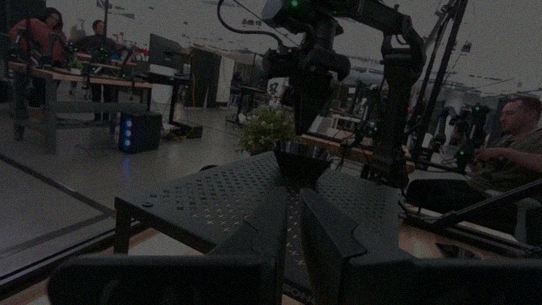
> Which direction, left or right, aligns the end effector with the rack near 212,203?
left
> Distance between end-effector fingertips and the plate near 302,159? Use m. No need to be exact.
~0.27 m
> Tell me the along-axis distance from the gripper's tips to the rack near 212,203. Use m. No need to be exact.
~0.13 m
